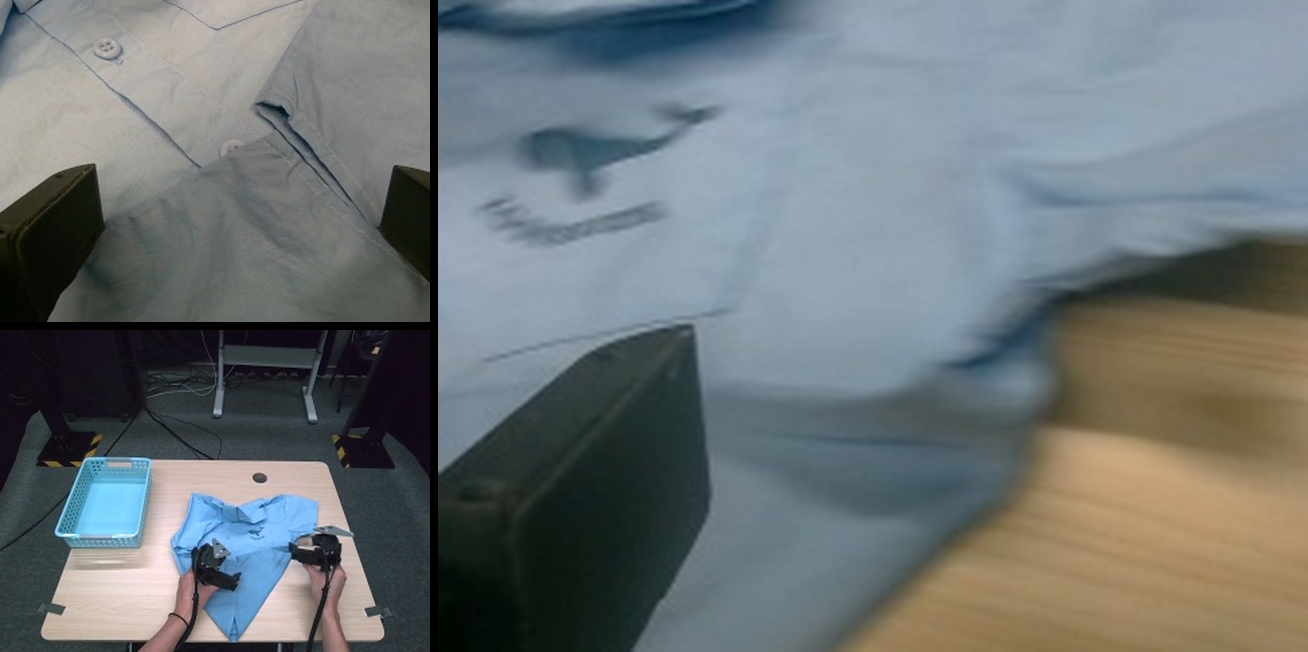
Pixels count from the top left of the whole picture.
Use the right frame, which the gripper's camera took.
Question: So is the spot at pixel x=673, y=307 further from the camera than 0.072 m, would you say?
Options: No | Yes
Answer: Yes

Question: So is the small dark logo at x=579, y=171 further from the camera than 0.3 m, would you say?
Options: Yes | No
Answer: No

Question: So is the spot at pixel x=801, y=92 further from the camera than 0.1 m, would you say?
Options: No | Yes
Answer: Yes

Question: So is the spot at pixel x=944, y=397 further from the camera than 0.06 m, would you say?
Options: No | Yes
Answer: Yes

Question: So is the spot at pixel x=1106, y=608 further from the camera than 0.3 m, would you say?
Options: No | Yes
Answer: No

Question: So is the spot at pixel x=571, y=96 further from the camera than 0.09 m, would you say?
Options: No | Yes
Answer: Yes

